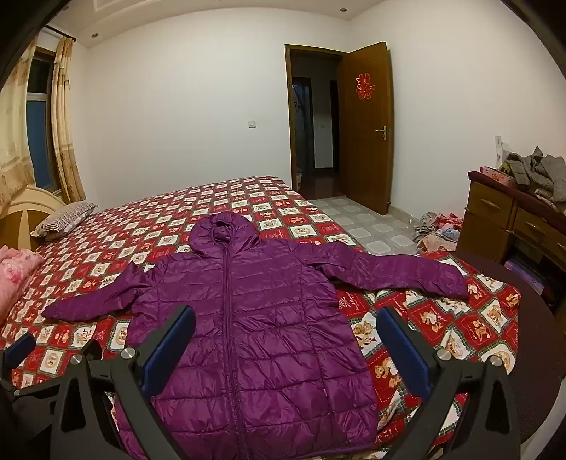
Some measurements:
If you measured from the camera, would the spot at [305, 280] or the spot at [277, 397] be closer?
spot at [277, 397]

Depth estimate for the spot at [203, 397], please. In cm, please.
24.5

Work out how far the spot at [310, 281] is from the camera's viewpoint. In cm, please.
48.2

Give me the depth of the spot at [187, 219]. In cm, please.
89.1

the depth at the spot at [175, 174], in cm?
200.8

Straight-line distance, the spot at [310, 281] to the spot at [203, 397], in cm?
32.8

Find the distance between the spot at [264, 67] and the camera. In cm, please.
187.8

Between the spot at [277, 397] and the spot at [305, 280], how far is it, in cm?
27.4

